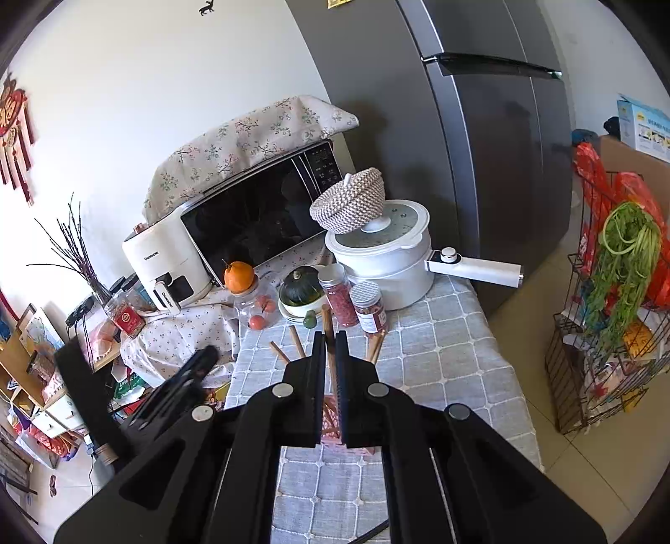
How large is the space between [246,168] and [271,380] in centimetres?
51.2

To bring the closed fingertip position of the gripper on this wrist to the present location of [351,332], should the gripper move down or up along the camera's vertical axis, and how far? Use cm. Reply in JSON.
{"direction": "down", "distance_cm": 9.1}

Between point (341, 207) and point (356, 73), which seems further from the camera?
point (356, 73)

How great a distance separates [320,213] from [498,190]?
0.45m

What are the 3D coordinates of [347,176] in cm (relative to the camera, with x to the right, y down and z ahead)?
(3.6, -20.9, 51.1)

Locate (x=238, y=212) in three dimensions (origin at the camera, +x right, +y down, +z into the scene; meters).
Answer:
(-0.241, -0.168, 0.633)

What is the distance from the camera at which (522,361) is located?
2.002 ft

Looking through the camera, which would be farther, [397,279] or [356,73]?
[356,73]

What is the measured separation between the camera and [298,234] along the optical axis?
0.73m

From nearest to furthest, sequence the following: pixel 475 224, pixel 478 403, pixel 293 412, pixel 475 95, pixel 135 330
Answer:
pixel 293 412 → pixel 478 403 → pixel 475 95 → pixel 475 224 → pixel 135 330

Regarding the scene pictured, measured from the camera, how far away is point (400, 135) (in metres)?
0.62

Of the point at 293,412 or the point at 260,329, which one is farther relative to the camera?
the point at 260,329

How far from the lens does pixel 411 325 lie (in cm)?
52.7

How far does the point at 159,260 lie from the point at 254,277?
318 mm

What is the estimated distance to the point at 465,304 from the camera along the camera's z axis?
1.671 feet

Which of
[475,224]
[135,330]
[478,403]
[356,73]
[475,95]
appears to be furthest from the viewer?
[135,330]

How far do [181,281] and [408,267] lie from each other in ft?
2.13

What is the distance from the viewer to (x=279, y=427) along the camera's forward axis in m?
0.07

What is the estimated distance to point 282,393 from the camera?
77 millimetres

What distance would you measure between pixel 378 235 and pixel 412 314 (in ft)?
0.63

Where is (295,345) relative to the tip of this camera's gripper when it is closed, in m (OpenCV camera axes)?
(-0.086, 0.129, 0.471)

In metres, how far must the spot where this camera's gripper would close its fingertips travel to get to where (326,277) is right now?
0.40

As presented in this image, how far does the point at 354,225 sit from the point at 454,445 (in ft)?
1.57

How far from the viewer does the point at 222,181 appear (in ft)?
1.86

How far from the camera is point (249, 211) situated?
645 millimetres

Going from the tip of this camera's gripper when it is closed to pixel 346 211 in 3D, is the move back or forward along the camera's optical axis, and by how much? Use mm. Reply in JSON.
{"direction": "forward", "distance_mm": 363}

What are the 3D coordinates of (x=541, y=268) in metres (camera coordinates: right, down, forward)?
(0.909, -0.038, 0.833)
